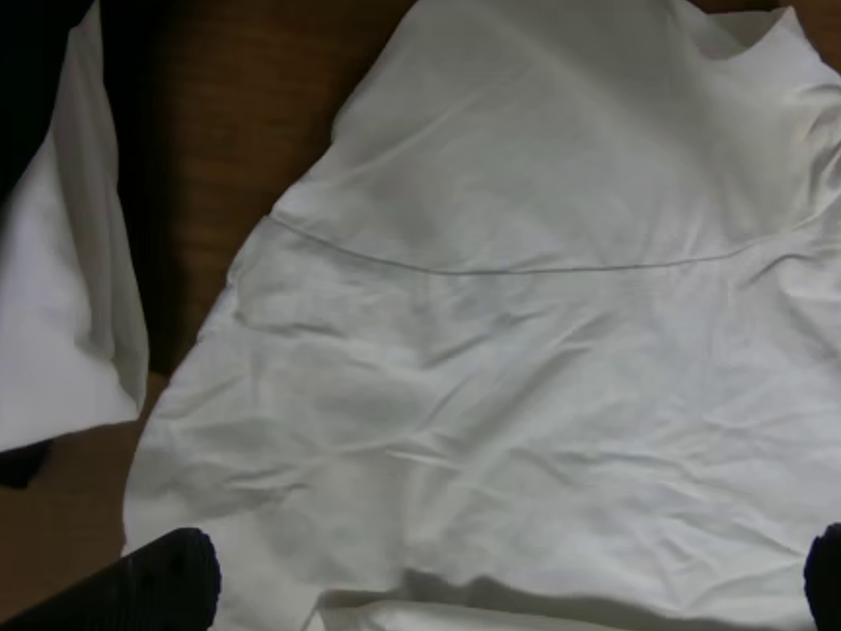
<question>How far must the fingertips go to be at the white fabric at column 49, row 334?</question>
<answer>0.151 meters</answer>
